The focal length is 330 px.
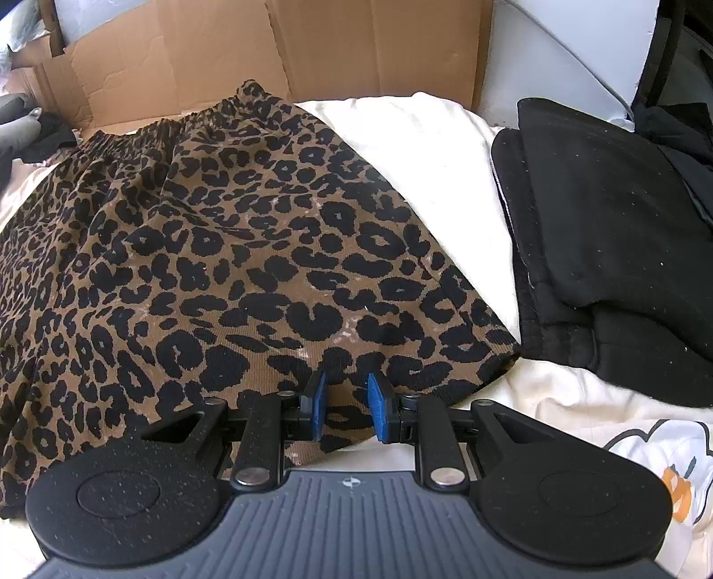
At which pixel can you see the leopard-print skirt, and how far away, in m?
[232, 250], 0.200 m

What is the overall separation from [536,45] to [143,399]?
1.457 feet

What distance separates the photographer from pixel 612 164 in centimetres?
18.8

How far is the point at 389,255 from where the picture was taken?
7.50 inches

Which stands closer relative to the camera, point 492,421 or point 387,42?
point 492,421

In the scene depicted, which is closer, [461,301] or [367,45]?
[461,301]

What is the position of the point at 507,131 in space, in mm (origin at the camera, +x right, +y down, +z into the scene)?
(141, -150, 246)

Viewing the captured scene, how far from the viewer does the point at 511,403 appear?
141mm

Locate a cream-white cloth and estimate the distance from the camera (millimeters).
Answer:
[428, 147], 241 millimeters

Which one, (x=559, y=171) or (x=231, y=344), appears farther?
(x=559, y=171)

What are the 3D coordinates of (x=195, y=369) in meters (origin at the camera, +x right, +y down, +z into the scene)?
(-0.083, 0.039, 0.156)

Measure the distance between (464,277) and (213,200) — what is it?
0.200m

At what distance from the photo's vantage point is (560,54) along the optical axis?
0.700 ft

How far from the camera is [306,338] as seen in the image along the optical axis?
0.168 m

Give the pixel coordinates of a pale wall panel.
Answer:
(600, 37)

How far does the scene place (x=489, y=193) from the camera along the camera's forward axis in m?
0.207

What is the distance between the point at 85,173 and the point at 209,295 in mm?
238

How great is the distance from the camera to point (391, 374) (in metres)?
0.155

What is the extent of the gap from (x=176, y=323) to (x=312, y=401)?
11.6 cm

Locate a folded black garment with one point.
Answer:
(615,250)

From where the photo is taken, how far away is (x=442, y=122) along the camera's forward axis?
25.4cm
